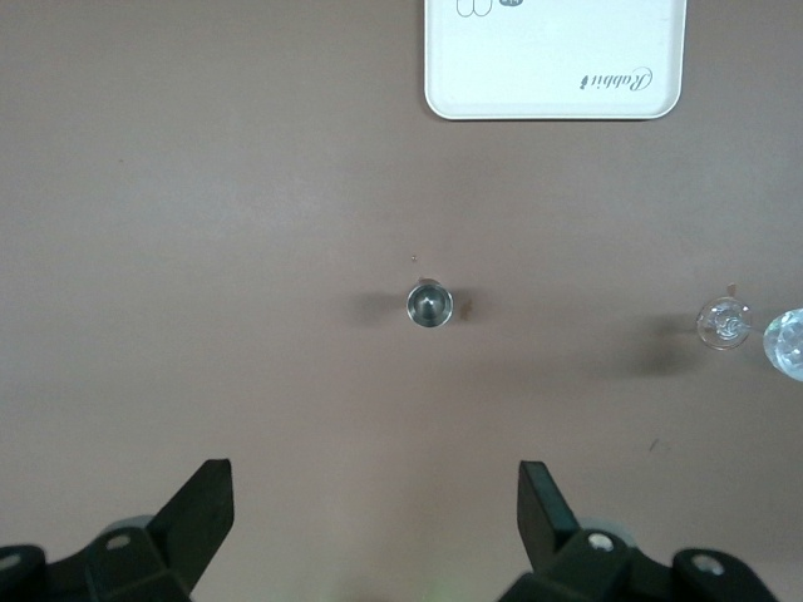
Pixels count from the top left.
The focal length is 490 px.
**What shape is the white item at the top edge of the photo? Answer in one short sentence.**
It looks like a rectangle with rounded corners.

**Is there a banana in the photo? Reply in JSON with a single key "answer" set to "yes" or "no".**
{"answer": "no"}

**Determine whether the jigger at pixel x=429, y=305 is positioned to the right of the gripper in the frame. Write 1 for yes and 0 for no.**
1

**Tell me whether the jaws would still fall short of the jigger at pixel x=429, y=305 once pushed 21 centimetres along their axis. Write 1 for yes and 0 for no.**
1

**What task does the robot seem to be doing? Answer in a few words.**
Possibly reaching for the small metal cup

